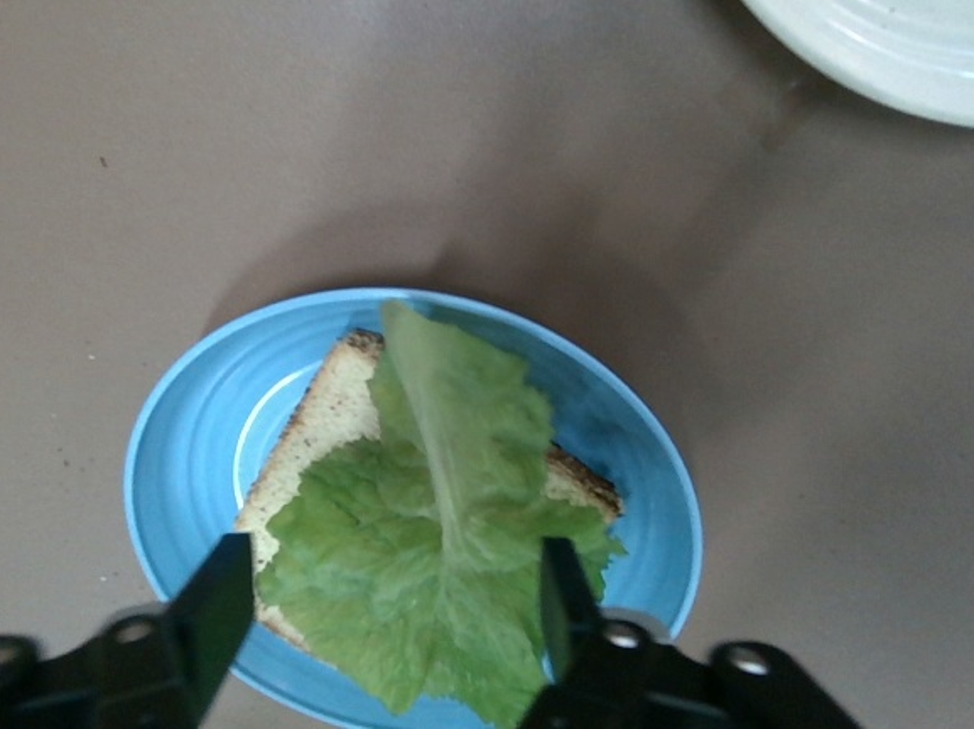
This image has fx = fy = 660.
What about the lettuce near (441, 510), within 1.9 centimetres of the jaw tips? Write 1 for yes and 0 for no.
0
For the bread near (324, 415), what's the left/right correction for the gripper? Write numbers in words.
Left by three centimetres
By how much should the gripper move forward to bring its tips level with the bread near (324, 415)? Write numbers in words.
Six centimetres
